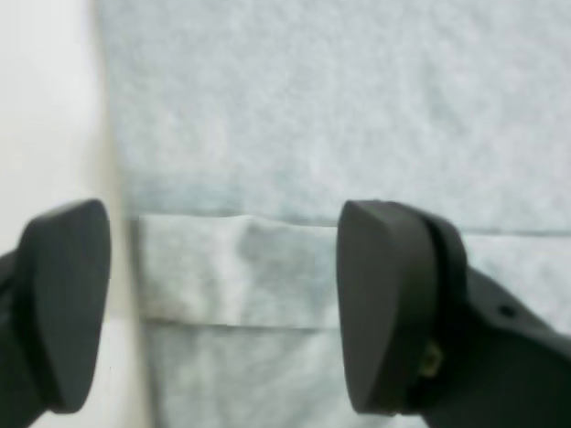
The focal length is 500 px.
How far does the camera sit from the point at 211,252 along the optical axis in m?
0.206

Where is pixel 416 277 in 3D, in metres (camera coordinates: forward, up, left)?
(0.083, -0.011, -0.021)

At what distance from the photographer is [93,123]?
206 millimetres

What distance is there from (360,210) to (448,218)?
15.3 cm

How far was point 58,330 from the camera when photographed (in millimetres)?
86

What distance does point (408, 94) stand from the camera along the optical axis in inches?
9.72

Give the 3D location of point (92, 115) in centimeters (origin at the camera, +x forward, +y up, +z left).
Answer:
(20.6, 4.1, 8.1)

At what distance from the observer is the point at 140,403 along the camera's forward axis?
0.618 feet

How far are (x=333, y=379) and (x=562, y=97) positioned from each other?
184 millimetres

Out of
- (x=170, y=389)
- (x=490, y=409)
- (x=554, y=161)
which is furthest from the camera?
(x=554, y=161)

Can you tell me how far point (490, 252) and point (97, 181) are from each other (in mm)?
179

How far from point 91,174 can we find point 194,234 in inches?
1.93

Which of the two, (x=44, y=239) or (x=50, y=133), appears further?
(x=50, y=133)

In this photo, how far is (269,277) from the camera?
210mm

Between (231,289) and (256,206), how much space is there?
0.038m

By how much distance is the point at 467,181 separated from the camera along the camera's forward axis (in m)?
0.247

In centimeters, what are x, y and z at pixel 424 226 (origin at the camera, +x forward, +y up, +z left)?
(9.0, -0.2, -2.4)

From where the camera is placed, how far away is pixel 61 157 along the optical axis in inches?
7.87

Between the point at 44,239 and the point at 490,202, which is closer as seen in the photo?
the point at 44,239

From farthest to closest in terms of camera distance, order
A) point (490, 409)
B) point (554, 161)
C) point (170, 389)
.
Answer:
point (554, 161) > point (170, 389) > point (490, 409)

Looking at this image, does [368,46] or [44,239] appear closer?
[44,239]

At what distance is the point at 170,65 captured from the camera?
0.719 ft

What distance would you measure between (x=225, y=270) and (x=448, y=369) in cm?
13.2
